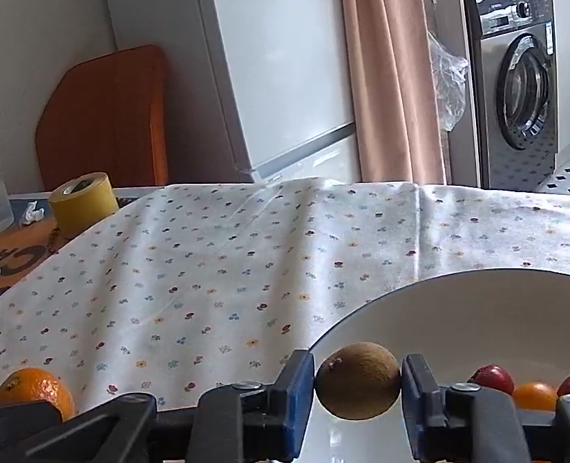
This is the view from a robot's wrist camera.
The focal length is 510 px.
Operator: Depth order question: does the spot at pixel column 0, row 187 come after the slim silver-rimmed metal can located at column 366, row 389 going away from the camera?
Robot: I don't see a slim silver-rimmed metal can.
